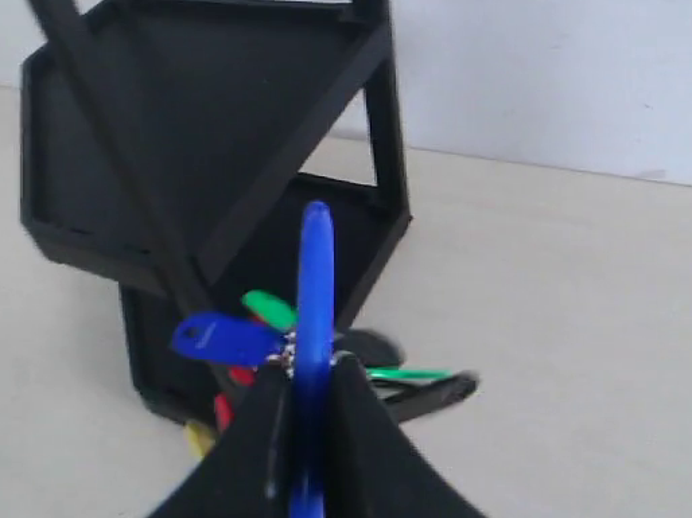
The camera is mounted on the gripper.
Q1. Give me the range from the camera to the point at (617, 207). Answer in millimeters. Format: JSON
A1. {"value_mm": 520}

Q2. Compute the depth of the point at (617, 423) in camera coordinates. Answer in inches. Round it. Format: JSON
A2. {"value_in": 16}

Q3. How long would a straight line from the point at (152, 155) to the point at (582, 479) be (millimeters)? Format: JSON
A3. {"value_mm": 296}

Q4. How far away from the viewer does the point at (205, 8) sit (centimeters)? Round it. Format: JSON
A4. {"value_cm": 46}

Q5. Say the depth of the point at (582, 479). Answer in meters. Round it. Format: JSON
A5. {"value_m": 0.38}

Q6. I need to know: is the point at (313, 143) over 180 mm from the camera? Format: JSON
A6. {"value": true}

